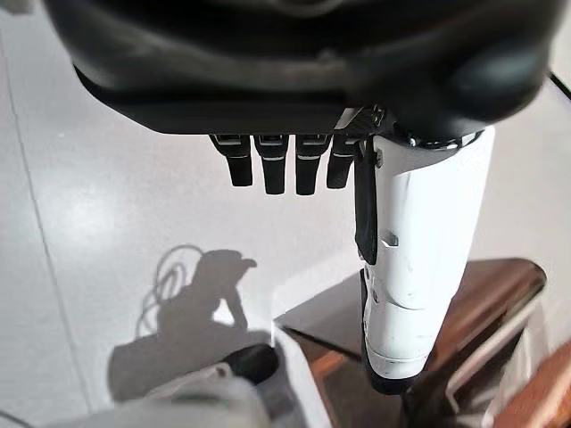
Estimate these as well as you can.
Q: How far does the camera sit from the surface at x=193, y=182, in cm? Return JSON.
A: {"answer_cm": 64.0}
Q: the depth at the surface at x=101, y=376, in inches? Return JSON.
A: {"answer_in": 19.2}
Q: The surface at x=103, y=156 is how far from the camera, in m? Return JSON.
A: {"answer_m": 0.615}
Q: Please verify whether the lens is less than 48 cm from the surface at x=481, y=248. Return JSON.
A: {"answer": false}
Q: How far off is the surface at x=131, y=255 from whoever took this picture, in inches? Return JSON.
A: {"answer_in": 22.3}
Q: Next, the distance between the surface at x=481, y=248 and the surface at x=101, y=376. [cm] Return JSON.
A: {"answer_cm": 85.0}
